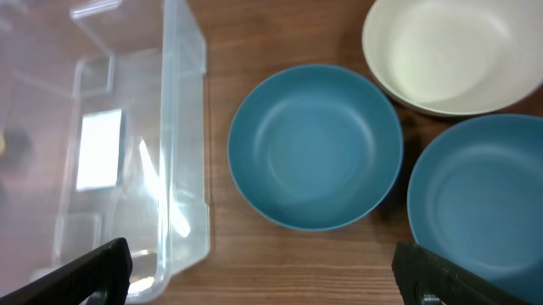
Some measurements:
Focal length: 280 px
Question: How far left or right should I steer the arm to line up with the round blue bowl at (476, 193) (cm)? A rough figure will do.
Answer: 23 cm to the right

Question: Quick one: depth of the round blue bowl at (476, 193) (cm)? A rough figure will do.
Answer: about 31 cm

